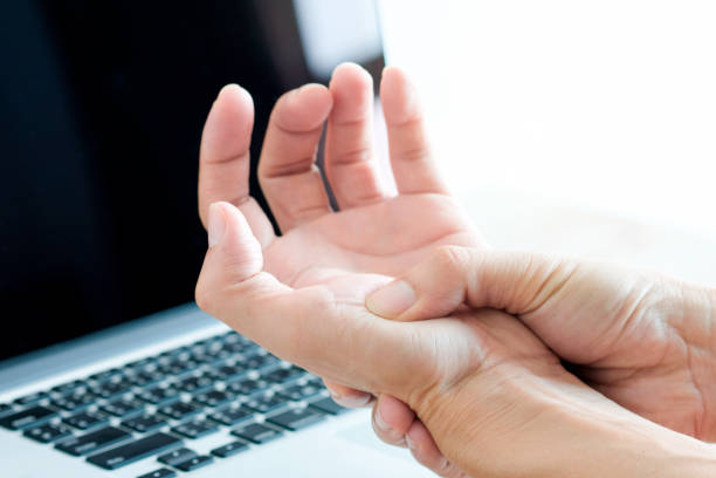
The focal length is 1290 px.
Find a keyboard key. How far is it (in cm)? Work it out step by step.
Pixel: (133, 451)
Opposite edges: (89, 462), (178, 438)
Apparent size = sqrt((178 - 89)^2 + (462 - 438)^2) = 92 px
Actual size: about 3.6 cm
Depth = focal length * actual size / apparent size = 1290 * 3.6 / 92 = 50.5 cm
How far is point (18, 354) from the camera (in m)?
0.635
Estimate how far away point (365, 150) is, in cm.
55.9
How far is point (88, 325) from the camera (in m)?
0.655
